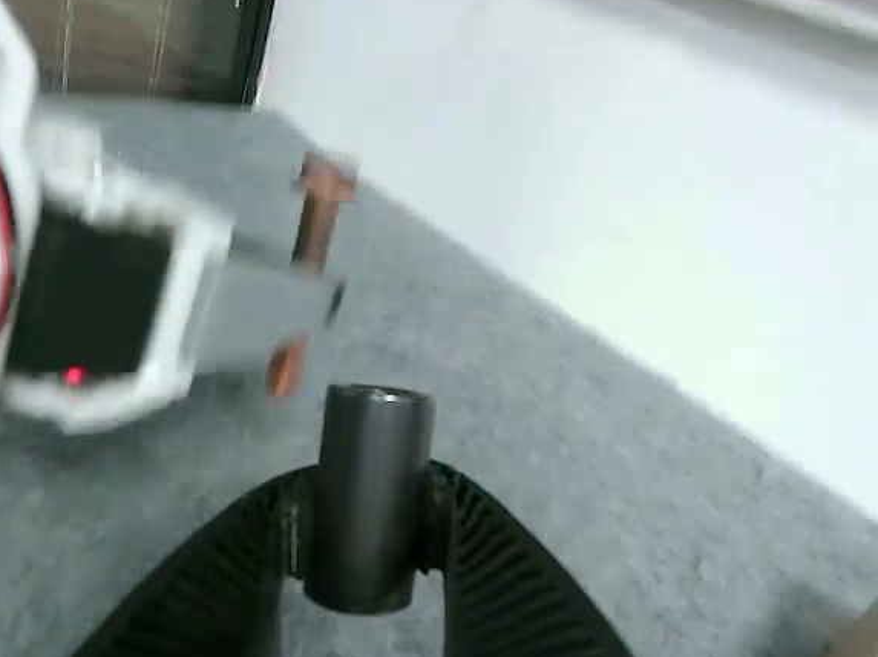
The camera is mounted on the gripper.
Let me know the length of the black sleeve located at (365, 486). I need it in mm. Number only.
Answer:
38
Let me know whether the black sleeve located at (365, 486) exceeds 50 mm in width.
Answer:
no
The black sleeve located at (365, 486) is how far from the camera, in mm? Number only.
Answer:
116
